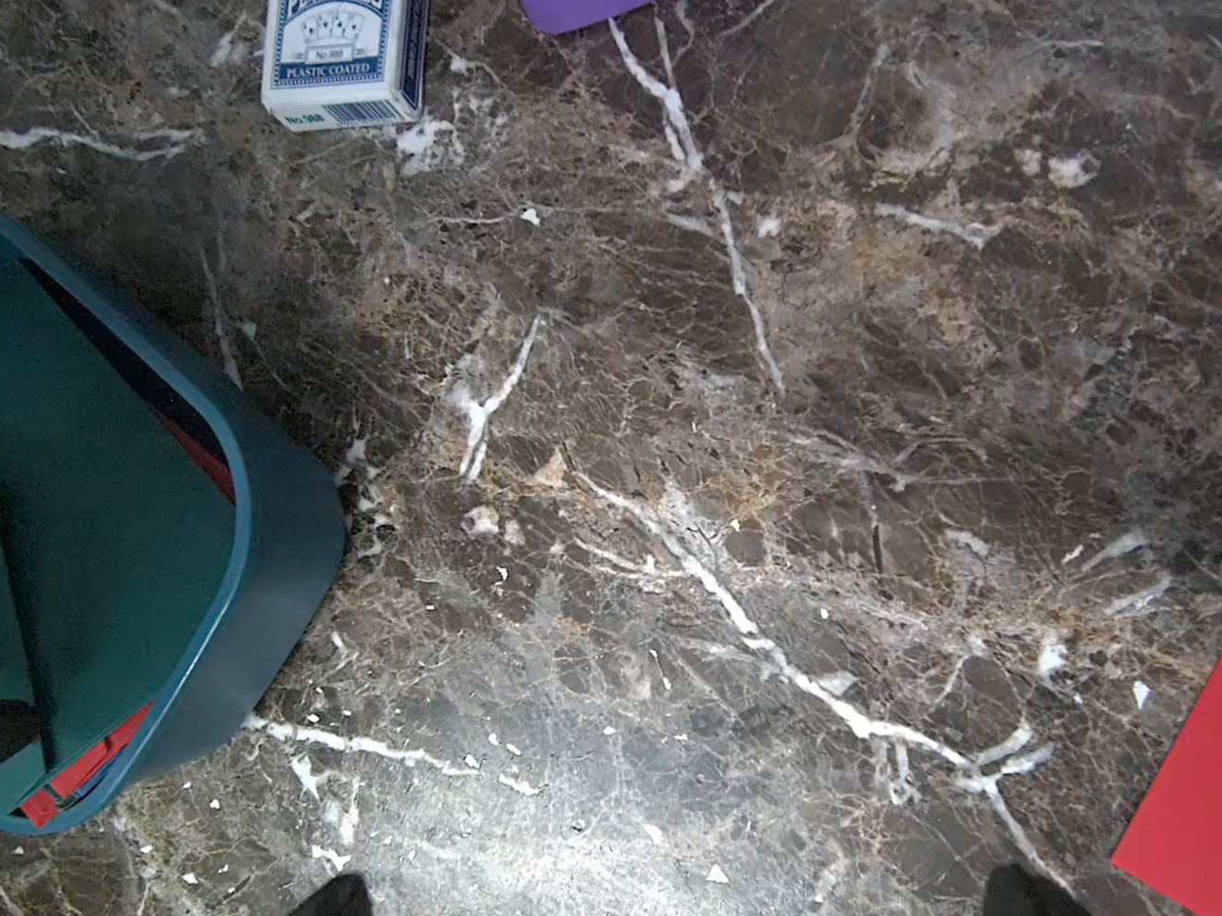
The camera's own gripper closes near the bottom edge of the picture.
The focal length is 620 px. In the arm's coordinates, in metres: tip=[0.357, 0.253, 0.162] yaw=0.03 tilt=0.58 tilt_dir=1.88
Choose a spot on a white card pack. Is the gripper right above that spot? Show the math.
White card pack: at (341, 45)
Spot straight below the gripper: (751, 720)
Error right in the picture ≈ -0.169 m
Error up in the picture ≈ 0.259 m
Picture right, in the arm's axes = (cos(yaw), sin(yaw)) = (cos(0.03), sin(0.03)) = (1.000, 0.030)
Picture up, in the arm's axes = (-sin(yaw), cos(yaw)) = (-0.030, 1.000)
Move = error right × picture right + error up × picture up = -0.169 × (1.000, 0.030) + 0.259 × (-0.030, 1.000) = (-0.177, 0.254) m
Goal = tip + move = (0.357, 0.253) + (-0.177, 0.254) = (0.180, 0.507) m
Length of the move = √((-0.177)² + 0.254²) = 0.310 m
Lined up (within 0.02 m)? 0.310 ≥ 0.02, so no
